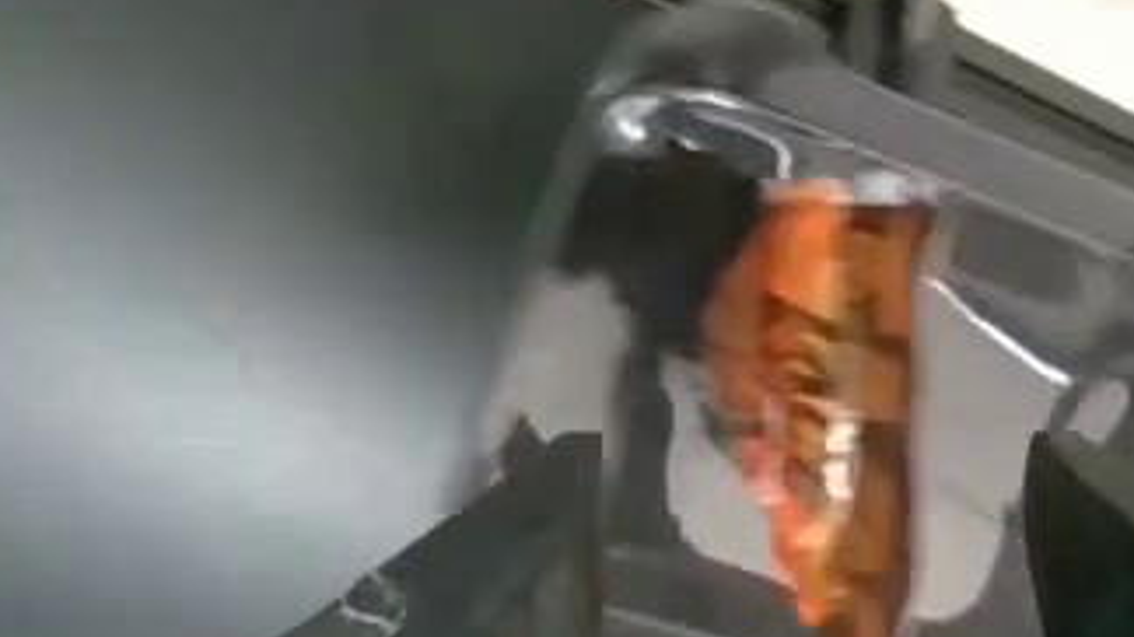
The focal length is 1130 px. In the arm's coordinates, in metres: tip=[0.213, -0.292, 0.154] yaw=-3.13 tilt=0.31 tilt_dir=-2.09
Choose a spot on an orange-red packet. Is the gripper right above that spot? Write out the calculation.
Orange-red packet: at (831, 414)
Going straight down, the gripper lands at: (660, 304)
Error right in the image ≈ 0.020 m
Error up in the image ≈ -0.010 m
Image right, in the arm's axes = (cos(yaw), sin(yaw)) = (cos(-3.13), sin(-3.13)) = (-1.000, -0.012)
Image up, in the arm's axes = (-sin(yaw), cos(yaw)) = (0.012, -1.000)
Move = error right × image right + error up × image up = 0.020 × (-1.000, -0.012) + (-0.010) × (0.012, -1.000) = (-0.020, 0.010) m
Target = tip + move = (0.213, -0.292) + (-0.020, 0.010) = (0.193, -0.282) m
Distance to move = √((-0.020)² + 0.010²) = 0.022 m
Lined up (within 0.02 m)? 0.022 ≥ 0.02, so no
